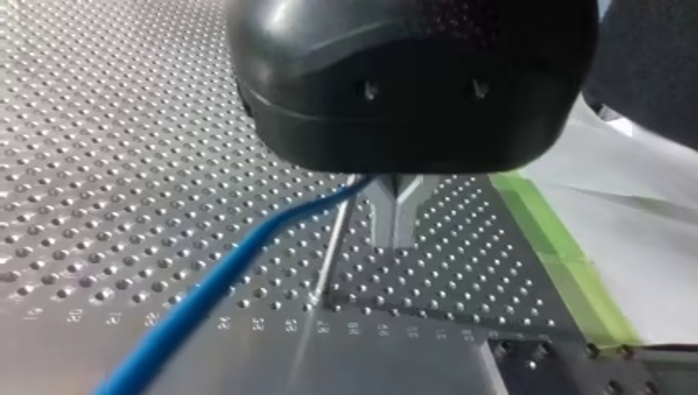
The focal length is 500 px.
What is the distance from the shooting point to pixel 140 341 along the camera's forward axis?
0.27m

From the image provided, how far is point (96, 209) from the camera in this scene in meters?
0.34

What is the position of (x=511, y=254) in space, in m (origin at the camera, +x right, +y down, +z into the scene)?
(0.131, 0.035, 0.420)

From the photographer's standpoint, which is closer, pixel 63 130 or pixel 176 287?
pixel 176 287

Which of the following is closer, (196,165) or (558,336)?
(558,336)

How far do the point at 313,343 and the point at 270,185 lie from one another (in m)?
0.16

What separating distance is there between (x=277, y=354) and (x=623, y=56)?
792 mm

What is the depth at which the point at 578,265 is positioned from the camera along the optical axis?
43.1 cm

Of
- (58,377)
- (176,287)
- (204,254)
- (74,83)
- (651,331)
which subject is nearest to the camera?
(58,377)

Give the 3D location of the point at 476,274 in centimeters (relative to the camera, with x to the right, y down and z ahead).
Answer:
(9.5, 4.7, 38.9)

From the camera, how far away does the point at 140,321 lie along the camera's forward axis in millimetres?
283

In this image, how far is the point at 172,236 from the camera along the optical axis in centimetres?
34.0

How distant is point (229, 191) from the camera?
39.3cm

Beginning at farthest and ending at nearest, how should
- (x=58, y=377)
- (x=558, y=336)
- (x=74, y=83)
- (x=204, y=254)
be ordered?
(x=74, y=83) → (x=558, y=336) → (x=204, y=254) → (x=58, y=377)

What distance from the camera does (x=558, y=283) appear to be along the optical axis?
40.5cm

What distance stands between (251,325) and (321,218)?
0.396 ft

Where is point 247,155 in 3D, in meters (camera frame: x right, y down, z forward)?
(-0.094, -0.050, 0.438)

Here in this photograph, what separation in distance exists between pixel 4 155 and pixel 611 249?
50.8 cm

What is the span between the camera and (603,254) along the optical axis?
0.46 metres

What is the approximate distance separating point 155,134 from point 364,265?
21.7 cm

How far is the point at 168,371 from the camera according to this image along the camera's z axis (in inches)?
10.42

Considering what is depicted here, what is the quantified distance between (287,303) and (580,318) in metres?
0.22

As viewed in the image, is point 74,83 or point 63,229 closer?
point 63,229
